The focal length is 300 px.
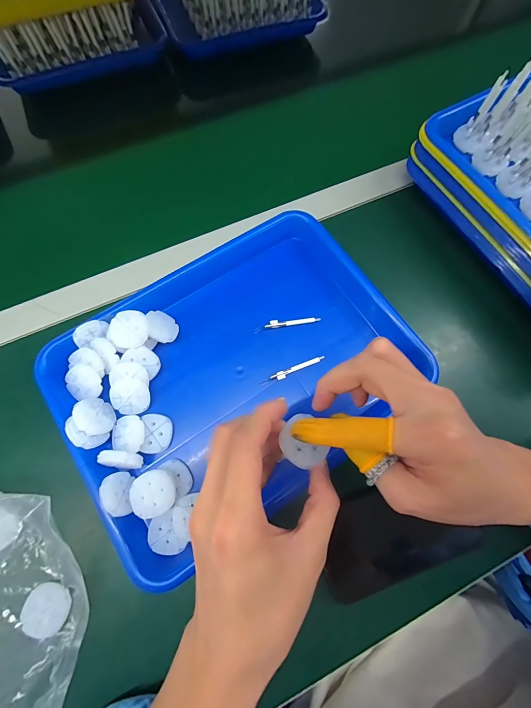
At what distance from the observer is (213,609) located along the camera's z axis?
165 mm

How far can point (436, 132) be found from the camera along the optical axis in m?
0.32

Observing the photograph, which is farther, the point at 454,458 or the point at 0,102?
the point at 0,102

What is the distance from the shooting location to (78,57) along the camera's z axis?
426mm

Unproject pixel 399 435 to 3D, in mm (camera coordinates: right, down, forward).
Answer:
(75, 46, 167)

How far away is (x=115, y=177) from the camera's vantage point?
731mm

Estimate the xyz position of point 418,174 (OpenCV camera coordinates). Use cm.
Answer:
(18.2, -21.4, 35.6)

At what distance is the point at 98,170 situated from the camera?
2.324 ft

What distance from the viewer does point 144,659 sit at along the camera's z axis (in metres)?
0.24

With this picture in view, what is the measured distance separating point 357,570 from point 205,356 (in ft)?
1.12

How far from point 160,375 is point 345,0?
183.8 cm

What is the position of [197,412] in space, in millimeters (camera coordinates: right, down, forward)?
(-67, 58, 298)

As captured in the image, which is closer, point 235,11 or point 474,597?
point 474,597

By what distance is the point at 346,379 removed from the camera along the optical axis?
7.28 inches

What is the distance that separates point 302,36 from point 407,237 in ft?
1.23

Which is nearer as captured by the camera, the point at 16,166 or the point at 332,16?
the point at 16,166

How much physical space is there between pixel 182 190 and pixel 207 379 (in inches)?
26.97

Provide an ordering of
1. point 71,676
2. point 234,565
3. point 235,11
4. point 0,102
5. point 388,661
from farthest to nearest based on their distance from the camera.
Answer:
point 0,102 > point 235,11 > point 388,661 > point 71,676 > point 234,565

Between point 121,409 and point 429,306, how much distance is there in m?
0.45

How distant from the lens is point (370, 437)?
17.5cm

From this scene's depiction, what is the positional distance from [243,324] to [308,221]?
0.455 ft

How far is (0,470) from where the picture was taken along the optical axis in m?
0.29

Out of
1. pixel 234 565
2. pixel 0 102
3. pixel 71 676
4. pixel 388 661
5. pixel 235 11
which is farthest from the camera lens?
pixel 0 102
